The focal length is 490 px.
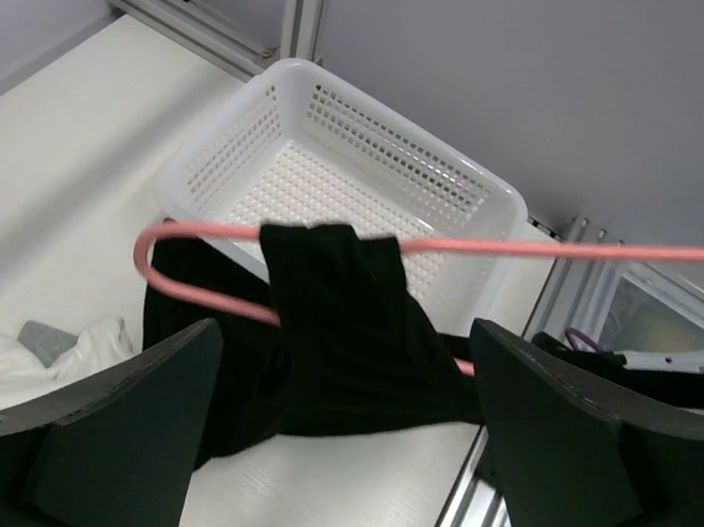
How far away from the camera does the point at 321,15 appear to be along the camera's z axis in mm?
568

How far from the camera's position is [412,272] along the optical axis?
60.7 cm

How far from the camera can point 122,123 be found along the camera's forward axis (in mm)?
611

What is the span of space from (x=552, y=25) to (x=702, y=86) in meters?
0.168

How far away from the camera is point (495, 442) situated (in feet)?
0.405

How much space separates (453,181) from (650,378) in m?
0.306

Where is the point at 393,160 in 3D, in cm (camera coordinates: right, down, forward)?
(5.2, -12.8, 60.9)

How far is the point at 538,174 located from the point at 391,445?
1.430ft

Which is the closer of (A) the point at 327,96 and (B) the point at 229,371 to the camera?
(B) the point at 229,371

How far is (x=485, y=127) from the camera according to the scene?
0.687 meters

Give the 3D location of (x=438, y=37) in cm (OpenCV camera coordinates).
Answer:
(11.1, -29.0, 62.5)

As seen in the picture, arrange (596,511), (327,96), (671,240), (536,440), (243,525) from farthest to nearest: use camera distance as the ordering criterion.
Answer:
(671,240) > (327,96) > (243,525) > (536,440) > (596,511)

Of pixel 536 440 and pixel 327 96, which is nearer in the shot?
pixel 536 440

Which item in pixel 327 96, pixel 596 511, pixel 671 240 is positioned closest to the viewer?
pixel 596 511

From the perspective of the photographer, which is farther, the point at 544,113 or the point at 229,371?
the point at 544,113

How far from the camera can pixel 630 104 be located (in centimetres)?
56.0

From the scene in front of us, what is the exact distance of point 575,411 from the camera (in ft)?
0.261

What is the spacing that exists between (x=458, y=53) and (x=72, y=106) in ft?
1.623

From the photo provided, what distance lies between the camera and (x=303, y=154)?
64.5 cm

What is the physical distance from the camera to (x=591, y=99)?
58.0 centimetres

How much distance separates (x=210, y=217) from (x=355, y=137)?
0.672 ft

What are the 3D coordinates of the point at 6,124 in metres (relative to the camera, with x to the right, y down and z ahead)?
(-0.414, -0.166, 0.575)

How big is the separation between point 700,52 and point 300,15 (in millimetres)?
422
